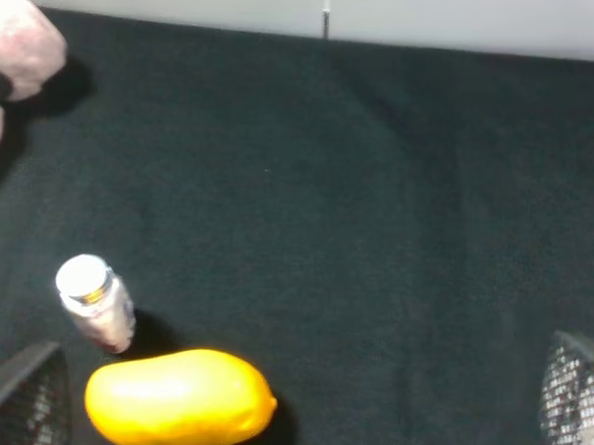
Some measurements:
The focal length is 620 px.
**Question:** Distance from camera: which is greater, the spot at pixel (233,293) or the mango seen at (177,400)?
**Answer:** the spot at pixel (233,293)

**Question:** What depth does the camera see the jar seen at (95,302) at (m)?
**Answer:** approx. 0.398 m

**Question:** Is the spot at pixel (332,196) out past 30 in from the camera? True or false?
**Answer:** false

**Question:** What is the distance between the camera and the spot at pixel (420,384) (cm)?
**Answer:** approx. 44.9 cm

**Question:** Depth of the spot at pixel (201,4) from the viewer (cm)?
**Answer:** approx. 64.4 cm

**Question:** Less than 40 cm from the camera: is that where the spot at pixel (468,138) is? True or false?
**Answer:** false

